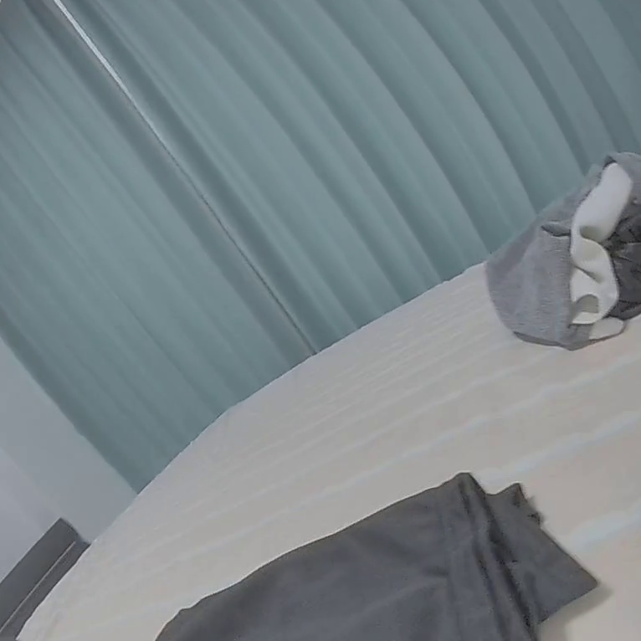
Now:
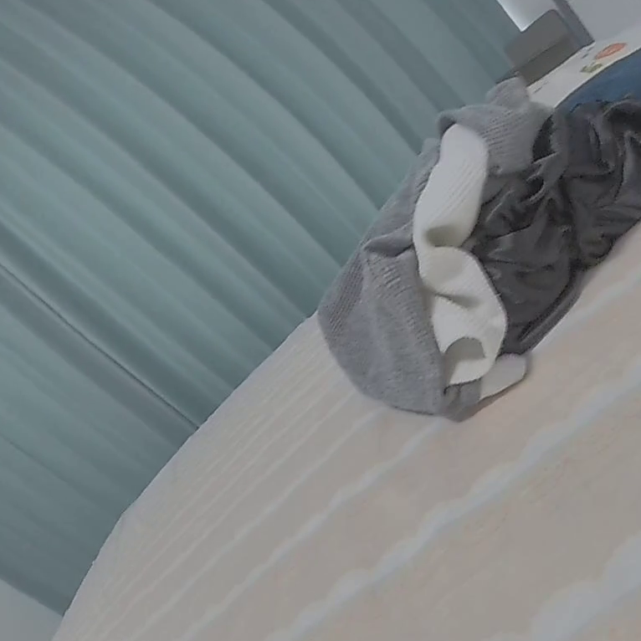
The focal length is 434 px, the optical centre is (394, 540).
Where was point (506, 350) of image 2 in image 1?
[613, 314]
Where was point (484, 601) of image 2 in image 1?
[569, 419]
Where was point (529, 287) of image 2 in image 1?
[638, 280]
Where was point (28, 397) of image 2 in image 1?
[169, 285]
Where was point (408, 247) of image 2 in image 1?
[567, 233]
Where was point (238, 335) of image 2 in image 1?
[377, 283]
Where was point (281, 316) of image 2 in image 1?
[420, 276]
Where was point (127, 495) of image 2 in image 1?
[232, 399]
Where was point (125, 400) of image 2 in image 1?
[257, 312]
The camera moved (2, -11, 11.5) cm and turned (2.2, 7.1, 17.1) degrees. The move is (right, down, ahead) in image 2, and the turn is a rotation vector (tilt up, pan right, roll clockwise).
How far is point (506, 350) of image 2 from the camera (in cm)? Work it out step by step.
Same point in image 1: (613, 314)
Lens distortion: too large to triangulate
Estimated depth ~ 22.1 cm
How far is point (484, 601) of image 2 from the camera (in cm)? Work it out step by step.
Same point in image 1: (569, 419)
Lens distortion: too large to triangulate
Estimated depth ~ 15.2 cm
